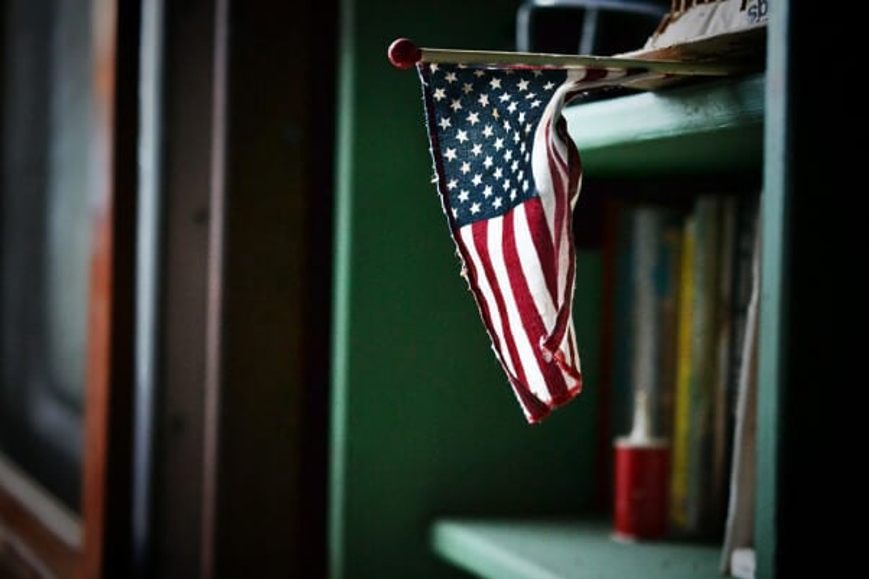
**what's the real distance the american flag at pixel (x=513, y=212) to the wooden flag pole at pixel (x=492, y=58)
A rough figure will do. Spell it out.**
eight centimetres

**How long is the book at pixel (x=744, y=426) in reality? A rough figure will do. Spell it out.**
twenty centimetres

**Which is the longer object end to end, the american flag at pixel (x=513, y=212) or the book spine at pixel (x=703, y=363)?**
the book spine

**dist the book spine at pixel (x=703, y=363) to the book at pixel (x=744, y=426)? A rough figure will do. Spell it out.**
twelve centimetres

